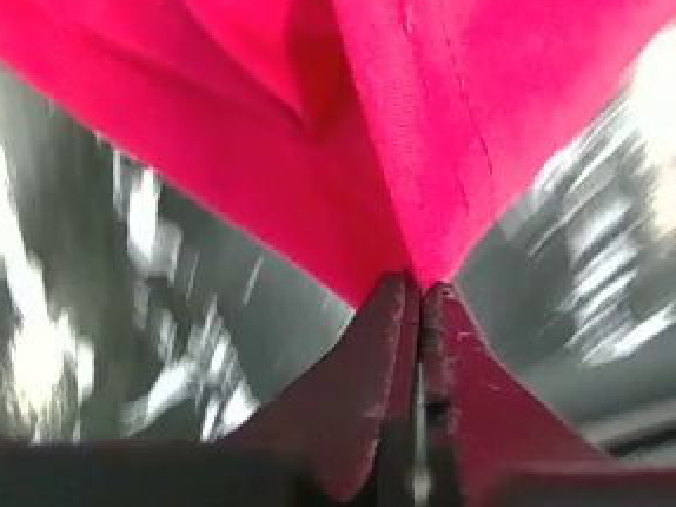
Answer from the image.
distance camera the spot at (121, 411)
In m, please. Roughly 0.263 m from the viewpoint.
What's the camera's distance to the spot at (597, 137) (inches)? Close to 10.3 in.
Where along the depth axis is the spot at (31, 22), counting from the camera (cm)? It's 20.1 cm away.
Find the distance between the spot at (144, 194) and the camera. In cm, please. Its depth is about 24.1 cm.
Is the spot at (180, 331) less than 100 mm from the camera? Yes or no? no
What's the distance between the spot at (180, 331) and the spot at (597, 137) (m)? About 0.130 m apart.
